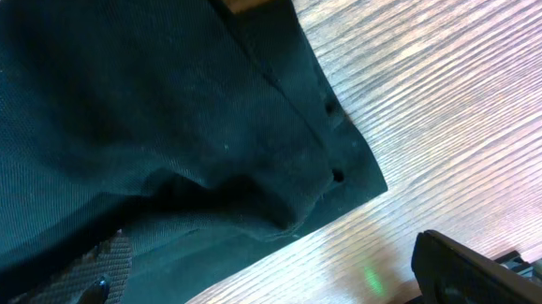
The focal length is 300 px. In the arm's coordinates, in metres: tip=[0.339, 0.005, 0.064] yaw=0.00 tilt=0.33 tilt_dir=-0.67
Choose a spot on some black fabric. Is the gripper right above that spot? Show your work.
Black fabric: at (165, 130)
Spot straight below the gripper: (238, 133)
Error right in the image ≈ -0.031 m
Error up in the image ≈ 0.006 m
Image right, in the arm's axes = (cos(yaw), sin(yaw)) = (cos(0.00), sin(0.00)) = (1.000, 0.000)
Image up, in the arm's axes = (-sin(yaw), cos(yaw)) = (0.000, 1.000)
Move = error right · image right + error up · image up = -0.031 · (1.000, 0.000) + 0.006 · (0.000, 1.000) = (-0.031, 0.006) m
New position = tip + move = (0.339, 0.005) + (-0.031, 0.006) = (0.308, 0.011) m
Distance to move = √((-0.031)² + 0.006²) = 0.032 m
Lined up (within 0.02 m)? 0.032 ≥ 0.02, so no
